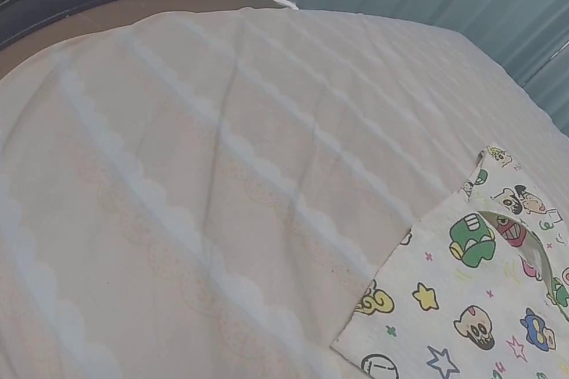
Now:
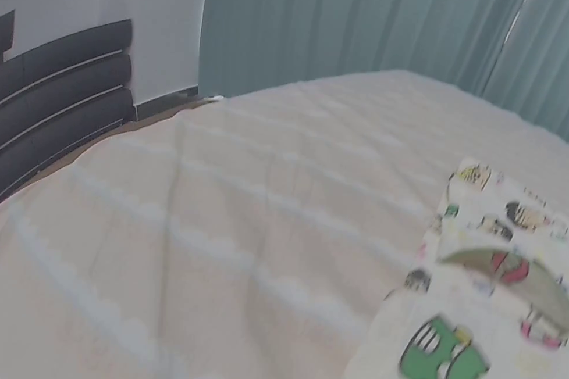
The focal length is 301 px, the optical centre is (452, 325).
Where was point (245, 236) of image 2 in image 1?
[291, 161]
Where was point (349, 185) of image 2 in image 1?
[386, 142]
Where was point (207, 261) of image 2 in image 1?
[254, 174]
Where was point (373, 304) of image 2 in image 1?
[386, 257]
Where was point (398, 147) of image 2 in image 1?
[435, 117]
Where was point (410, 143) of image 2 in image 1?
[446, 116]
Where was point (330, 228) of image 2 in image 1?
[364, 178]
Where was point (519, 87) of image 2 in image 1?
[561, 92]
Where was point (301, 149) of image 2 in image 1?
[351, 91]
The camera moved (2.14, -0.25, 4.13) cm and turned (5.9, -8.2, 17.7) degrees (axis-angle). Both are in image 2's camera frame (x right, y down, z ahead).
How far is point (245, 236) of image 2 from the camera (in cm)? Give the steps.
In image 1: (291, 161)
Lens distortion: too large to triangulate
Depth by eye ~ 17.6 cm
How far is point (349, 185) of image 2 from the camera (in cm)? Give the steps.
In image 1: (386, 142)
Lens distortion: too large to triangulate
Depth by eye ~ 26.3 cm
